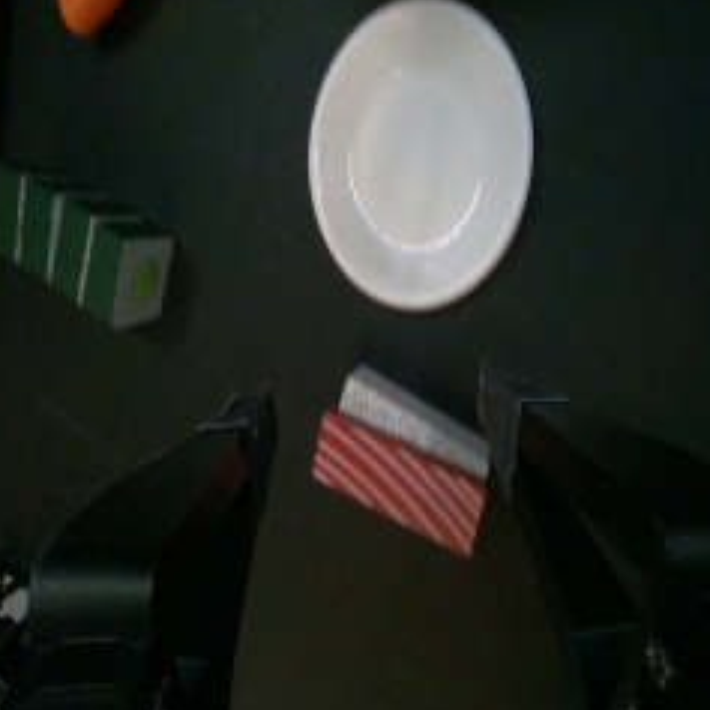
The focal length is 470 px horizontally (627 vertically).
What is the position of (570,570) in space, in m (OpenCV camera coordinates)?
(0.050, 0.037, 0.108)

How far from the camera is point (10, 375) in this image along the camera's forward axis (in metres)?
0.308

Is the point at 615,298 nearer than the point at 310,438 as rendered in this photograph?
Yes

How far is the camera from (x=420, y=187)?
20.0 centimetres

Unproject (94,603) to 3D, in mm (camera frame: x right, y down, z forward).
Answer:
(-39, 28, 70)

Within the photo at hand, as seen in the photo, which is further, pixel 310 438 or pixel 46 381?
pixel 46 381

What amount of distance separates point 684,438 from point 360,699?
0.183 meters

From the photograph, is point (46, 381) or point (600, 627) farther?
point (46, 381)

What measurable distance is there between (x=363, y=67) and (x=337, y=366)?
10.2cm

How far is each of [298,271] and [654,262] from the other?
0.498 ft

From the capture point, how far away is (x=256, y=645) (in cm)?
27.1

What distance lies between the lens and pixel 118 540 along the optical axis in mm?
74

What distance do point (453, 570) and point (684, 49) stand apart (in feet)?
0.606

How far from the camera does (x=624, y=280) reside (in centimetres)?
18.4

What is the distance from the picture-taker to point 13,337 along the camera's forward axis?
0.991ft

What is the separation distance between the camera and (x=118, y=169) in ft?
0.836

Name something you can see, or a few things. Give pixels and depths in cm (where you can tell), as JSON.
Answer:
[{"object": "round white plate", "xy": [423, 151], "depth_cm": 19.8}, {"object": "red striped block", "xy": [399, 480]}]

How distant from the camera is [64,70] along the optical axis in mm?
256
